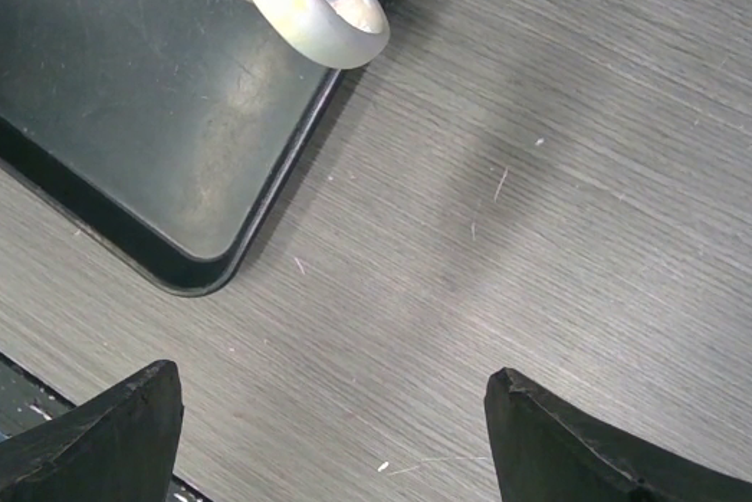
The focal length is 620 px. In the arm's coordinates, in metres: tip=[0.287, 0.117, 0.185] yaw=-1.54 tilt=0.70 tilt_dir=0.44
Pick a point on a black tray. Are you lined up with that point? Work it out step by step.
Black tray: at (117, 78)
Where the gripper would land, going straight down: (448, 259)
Error right in the image ≈ -0.187 m
Error up in the image ≈ 0.092 m
Image right, in the arm's axes = (cos(yaw), sin(yaw)) = (cos(-1.54), sin(-1.54)) = (0.031, -1.000)
Image up, in the arm's axes = (-sin(yaw), cos(yaw)) = (1.000, 0.031)
Move = error right × image right + error up × image up = -0.187 × (0.031, -1.000) + 0.092 × (1.000, 0.031) = (0.086, 0.190) m
Target = tip + move = (0.287, 0.117) + (0.086, 0.190) = (0.373, 0.307) m
Distance to move = √(0.086² + 0.190²) = 0.209 m
Lined up (within 0.02 m)? 0.209 ≥ 0.02, so no
